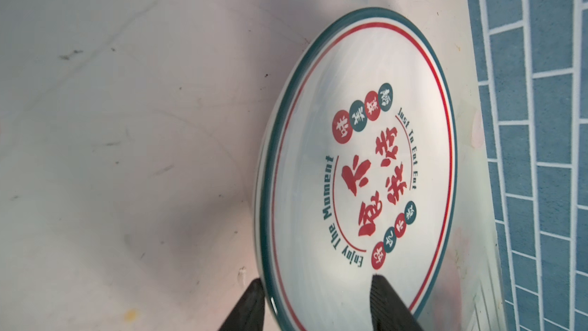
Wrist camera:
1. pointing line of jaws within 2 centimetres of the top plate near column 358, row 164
no
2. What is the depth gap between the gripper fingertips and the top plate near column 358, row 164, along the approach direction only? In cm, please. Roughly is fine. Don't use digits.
eight centimetres
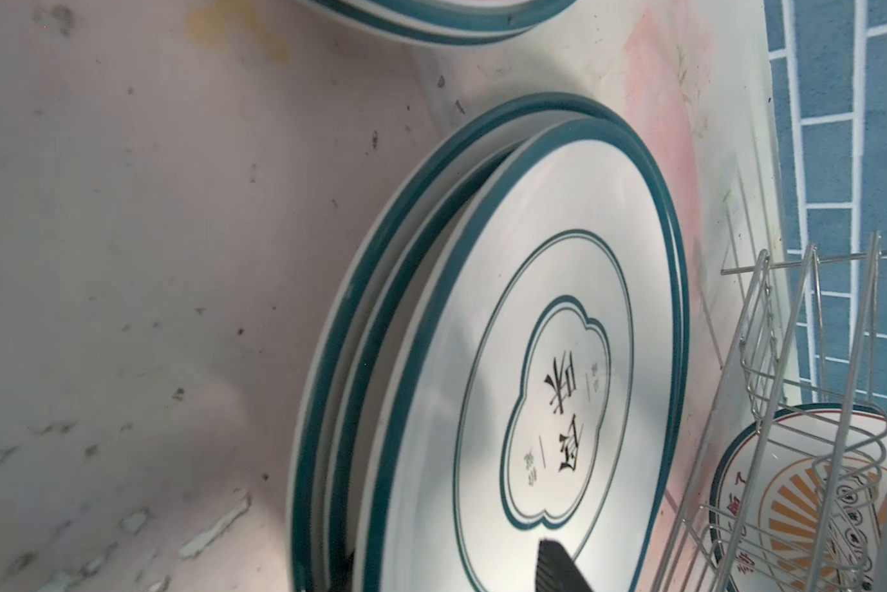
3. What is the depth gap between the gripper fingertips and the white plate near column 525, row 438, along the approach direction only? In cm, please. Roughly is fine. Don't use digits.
five centimetres
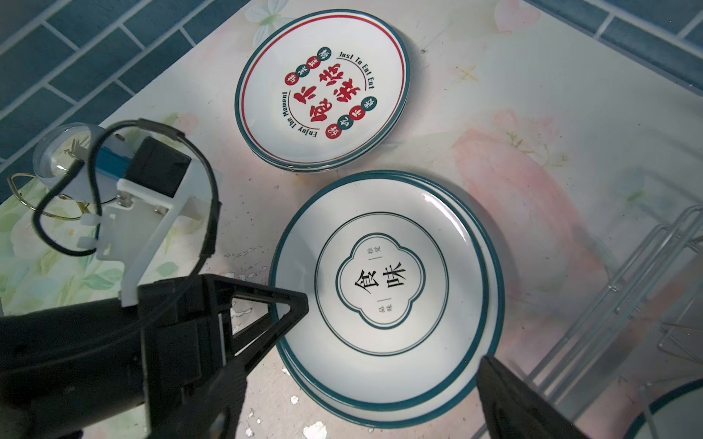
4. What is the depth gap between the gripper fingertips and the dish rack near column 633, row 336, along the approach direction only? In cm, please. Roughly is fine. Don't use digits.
eight centimetres
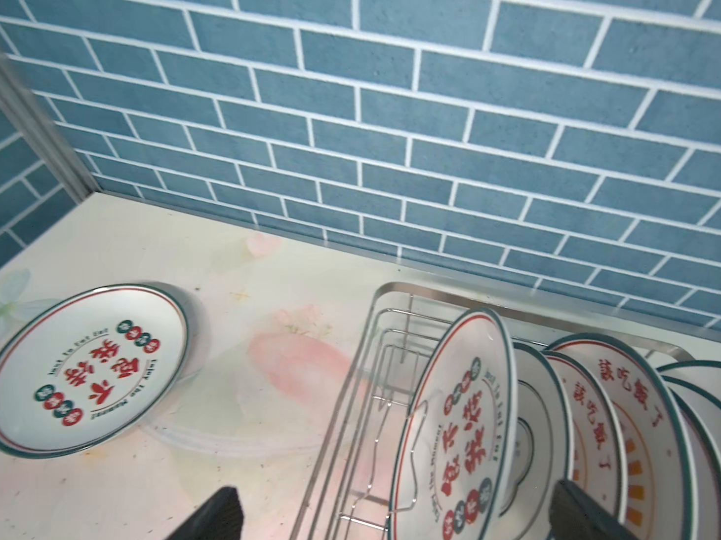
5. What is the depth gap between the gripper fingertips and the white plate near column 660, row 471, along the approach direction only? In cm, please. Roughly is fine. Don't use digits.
seven centimetres
